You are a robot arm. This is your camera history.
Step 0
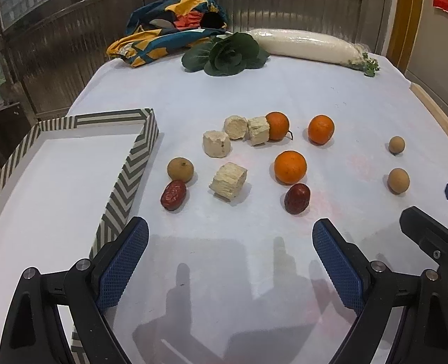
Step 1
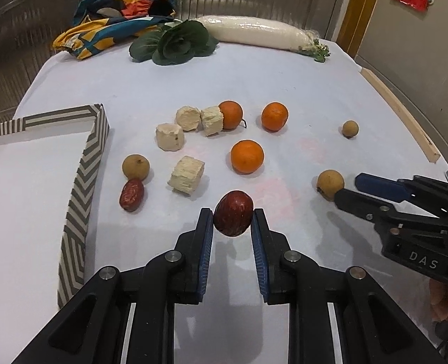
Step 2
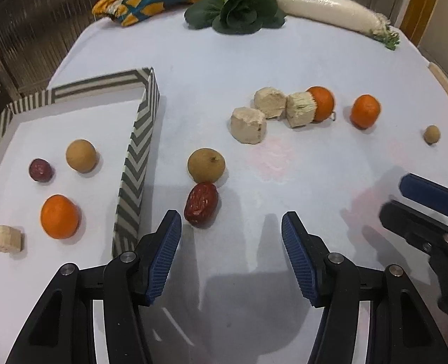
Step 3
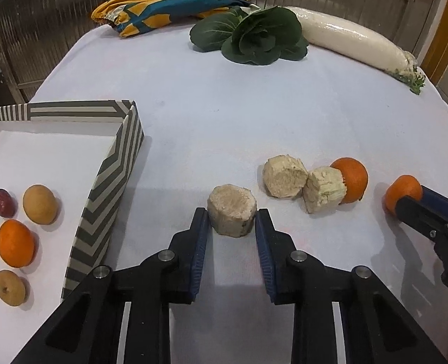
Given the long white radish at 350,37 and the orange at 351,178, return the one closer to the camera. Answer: The orange.
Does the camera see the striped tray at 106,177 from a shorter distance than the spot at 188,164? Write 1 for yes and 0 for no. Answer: 1
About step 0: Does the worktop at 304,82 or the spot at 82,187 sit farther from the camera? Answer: The worktop at 304,82.
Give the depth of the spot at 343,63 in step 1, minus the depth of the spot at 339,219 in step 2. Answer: 12.7 inches.
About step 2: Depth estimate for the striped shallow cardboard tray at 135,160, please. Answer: About 5.3 inches.
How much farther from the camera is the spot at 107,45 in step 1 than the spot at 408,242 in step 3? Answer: 9.2 inches.
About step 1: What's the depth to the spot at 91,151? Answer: About 6.8 inches.
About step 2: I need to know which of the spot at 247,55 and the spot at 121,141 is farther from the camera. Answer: The spot at 247,55.
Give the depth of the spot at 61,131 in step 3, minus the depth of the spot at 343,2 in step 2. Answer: -4.5 inches.
